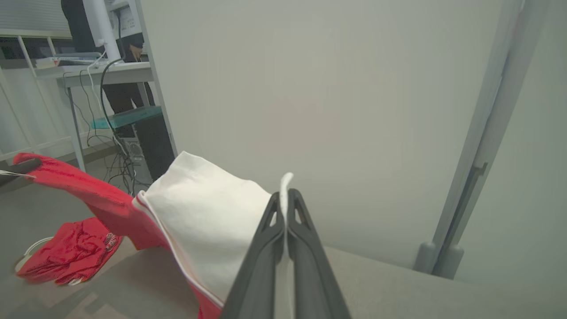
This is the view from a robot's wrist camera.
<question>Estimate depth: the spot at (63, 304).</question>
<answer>The camera is 33.9 centimeters from the spot at (63, 304).</answer>
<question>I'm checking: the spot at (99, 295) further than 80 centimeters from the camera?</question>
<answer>No</answer>
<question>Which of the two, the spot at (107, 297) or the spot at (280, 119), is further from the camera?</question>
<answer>The spot at (280, 119), I'd say.</answer>
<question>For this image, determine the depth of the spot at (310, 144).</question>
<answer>61.3 centimeters, roughly.</answer>
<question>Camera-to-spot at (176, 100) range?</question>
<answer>Roughly 70.0 centimeters.</answer>
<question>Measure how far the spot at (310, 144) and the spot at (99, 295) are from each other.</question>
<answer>Somewhere around 54.0 centimeters.</answer>
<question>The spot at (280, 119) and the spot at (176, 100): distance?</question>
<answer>I get 35.5 centimeters.</answer>
